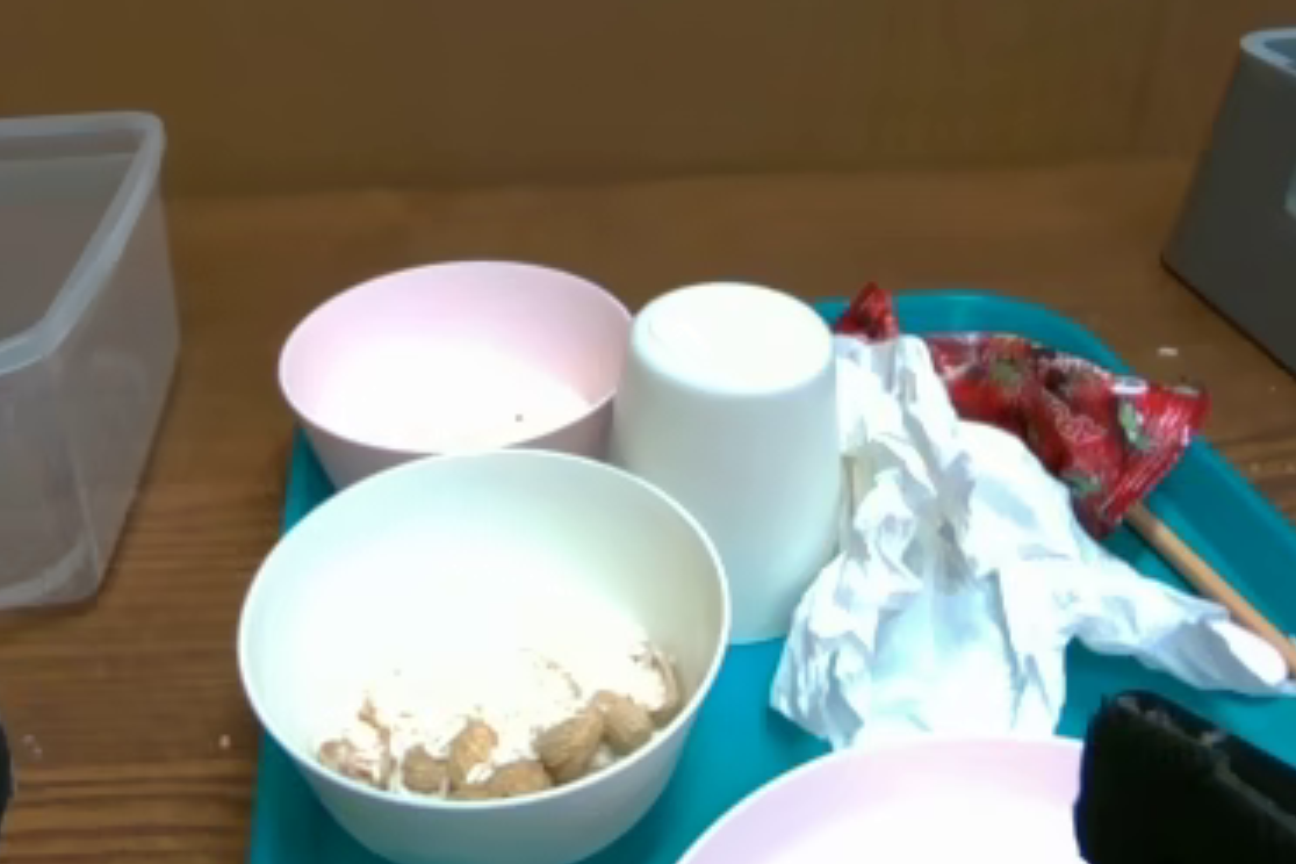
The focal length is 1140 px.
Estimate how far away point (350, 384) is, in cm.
42.5
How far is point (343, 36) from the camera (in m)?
0.579
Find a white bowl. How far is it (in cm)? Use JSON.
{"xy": [479, 538], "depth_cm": 32.3}
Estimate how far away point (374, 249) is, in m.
0.553
